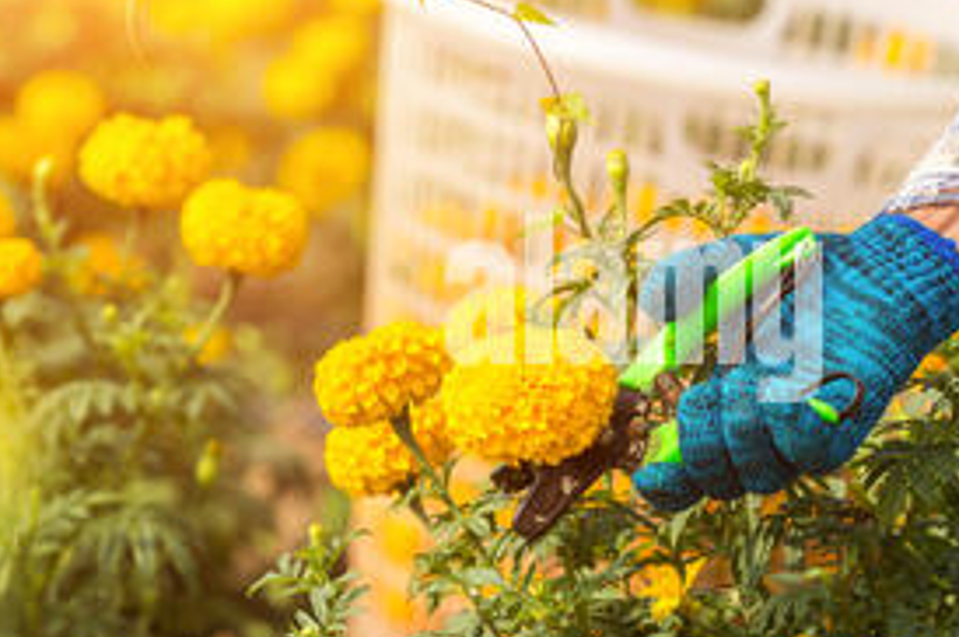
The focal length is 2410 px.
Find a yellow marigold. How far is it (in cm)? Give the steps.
Position in the image: (530, 397)
Edge pixels: (446, 411), (614, 383)
Span in the image = √((614 − 446)² + (411 − 383)²) = 170 px
True span ≈ 6.9 cm
Distance = focal length × true span ÷ span in the image = 2410 × 6.9 ÷ 170 = 97.8 cm
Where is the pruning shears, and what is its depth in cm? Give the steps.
Position in the image: (663, 386)
Edge pixels: (516, 530), (813, 239)
Span in the image = √((813 − 516)² + (530 − 239)²) = 416 px
True span ≈ 17.6 cm
Distance = focal length × true span ÷ span in the image = 2410 × 17.6 ÷ 416 = 102.0 cm
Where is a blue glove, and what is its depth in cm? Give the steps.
Position in the image: (859, 358)
Edge pixels: (645, 495), (950, 243)
Span in the image = √((950 − 645)² + (495 − 243)²) = 396 px
True span ≈ 16.2 cm
Distance = focal length × true span ÷ span in the image = 2410 × 16.2 ÷ 396 = 98.6 cm
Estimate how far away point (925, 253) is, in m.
1.017
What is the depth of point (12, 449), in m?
1.328
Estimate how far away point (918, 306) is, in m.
1.001
